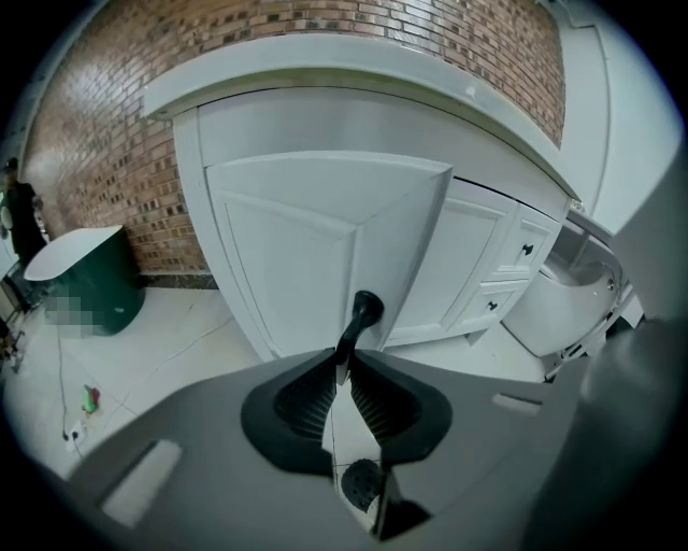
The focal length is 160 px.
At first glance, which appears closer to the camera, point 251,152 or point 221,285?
point 251,152

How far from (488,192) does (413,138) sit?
184mm

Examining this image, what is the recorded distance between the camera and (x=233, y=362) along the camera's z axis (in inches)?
24.05

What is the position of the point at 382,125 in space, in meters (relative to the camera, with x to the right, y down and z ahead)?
(0.049, -0.198, 0.168)

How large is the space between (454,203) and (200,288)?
131.1cm

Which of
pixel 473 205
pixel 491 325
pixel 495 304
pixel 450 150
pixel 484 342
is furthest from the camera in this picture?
pixel 484 342

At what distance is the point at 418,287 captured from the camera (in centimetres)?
35.7

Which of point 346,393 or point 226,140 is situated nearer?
point 226,140

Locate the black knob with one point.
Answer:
(366, 311)

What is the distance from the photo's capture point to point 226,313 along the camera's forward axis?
2.475 ft

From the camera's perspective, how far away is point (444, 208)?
246 millimetres

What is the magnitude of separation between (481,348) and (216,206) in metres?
1.100

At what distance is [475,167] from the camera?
0.201 meters

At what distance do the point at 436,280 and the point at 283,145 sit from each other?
38.9 centimetres

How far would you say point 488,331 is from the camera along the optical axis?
691mm

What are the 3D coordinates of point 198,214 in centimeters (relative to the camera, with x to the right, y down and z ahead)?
(-24.1, -9.8, 20.4)

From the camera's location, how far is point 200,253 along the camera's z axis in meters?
0.736

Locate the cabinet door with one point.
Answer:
(302, 249)

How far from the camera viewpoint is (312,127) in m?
0.164
